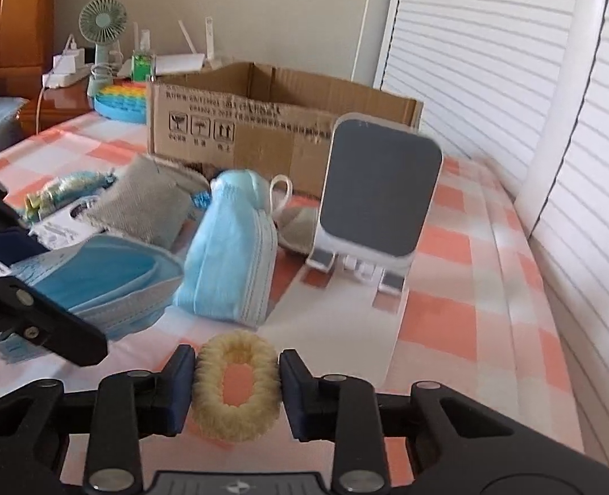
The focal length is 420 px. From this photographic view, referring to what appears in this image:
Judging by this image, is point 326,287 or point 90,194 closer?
point 326,287

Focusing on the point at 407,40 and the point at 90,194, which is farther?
the point at 407,40

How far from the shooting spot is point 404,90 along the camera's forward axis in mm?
948

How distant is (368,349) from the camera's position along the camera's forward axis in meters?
0.234

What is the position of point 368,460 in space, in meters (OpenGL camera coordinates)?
(0.012, -0.035, -0.063)

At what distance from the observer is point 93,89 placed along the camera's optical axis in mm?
752

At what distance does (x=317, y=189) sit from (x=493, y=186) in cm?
29.2

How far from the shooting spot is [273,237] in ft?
0.859

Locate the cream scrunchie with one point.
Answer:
(235,395)

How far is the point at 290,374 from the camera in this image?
11.5 centimetres

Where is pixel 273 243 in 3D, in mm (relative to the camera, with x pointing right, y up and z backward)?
(-19, 3, -259)

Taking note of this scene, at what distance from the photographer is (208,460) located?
162mm

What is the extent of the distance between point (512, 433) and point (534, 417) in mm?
182

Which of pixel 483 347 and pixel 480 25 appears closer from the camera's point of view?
pixel 483 347

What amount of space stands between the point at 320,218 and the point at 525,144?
42.3 cm

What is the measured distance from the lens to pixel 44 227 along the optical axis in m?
0.246

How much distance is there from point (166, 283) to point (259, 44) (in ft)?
3.454

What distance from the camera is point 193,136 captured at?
38.6 centimetres
